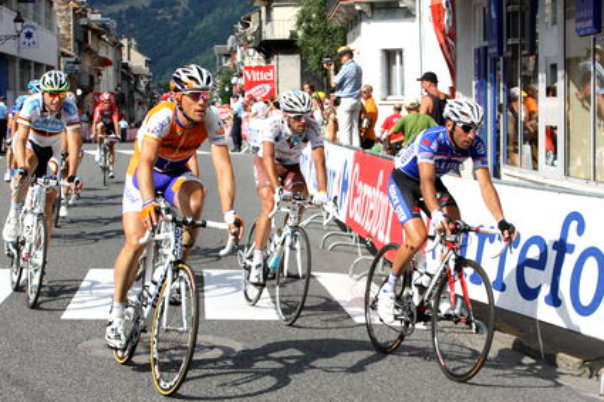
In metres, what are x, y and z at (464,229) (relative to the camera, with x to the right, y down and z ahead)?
(1.11, 0.19, 7.17)

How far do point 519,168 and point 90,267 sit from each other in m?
8.94

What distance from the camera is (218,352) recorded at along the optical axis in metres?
7.47

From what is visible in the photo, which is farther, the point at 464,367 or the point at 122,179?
the point at 122,179

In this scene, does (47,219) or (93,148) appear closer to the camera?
(47,219)

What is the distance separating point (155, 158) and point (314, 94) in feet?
72.4

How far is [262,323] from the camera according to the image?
28.5ft

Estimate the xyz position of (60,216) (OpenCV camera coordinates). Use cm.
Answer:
(-374, 24, 1635)

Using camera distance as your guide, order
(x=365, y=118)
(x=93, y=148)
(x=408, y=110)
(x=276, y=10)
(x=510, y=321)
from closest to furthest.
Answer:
1. (x=510, y=321)
2. (x=408, y=110)
3. (x=365, y=118)
4. (x=93, y=148)
5. (x=276, y=10)

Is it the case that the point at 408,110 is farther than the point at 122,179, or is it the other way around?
the point at 122,179

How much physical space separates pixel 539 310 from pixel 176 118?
3067mm

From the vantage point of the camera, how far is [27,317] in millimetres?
8738

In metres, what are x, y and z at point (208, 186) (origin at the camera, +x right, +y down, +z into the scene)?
(-2.04, -0.31, 22.96)

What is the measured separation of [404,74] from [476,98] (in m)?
22.9

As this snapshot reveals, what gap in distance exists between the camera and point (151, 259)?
23.2 ft

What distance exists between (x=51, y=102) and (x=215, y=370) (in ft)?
16.5

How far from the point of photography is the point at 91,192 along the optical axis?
21.5m

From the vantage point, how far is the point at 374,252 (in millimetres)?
13596

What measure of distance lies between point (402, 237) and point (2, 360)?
15.3ft

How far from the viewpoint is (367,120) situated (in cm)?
2313

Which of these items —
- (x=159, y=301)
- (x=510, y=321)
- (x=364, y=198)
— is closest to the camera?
(x=159, y=301)

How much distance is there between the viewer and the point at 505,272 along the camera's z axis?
27.9 feet

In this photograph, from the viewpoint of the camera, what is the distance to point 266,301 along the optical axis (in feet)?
31.8
